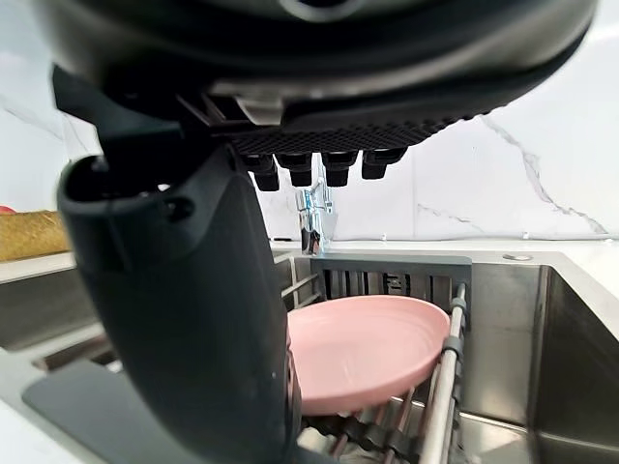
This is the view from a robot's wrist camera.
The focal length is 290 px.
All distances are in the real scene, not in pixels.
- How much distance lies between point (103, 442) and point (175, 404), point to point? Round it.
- Approx. 7 cm.
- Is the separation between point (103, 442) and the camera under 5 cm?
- No.
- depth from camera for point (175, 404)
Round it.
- Approx. 6 cm.
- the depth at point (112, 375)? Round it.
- Approx. 14 cm.
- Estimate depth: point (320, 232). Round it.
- Approx. 47 cm.
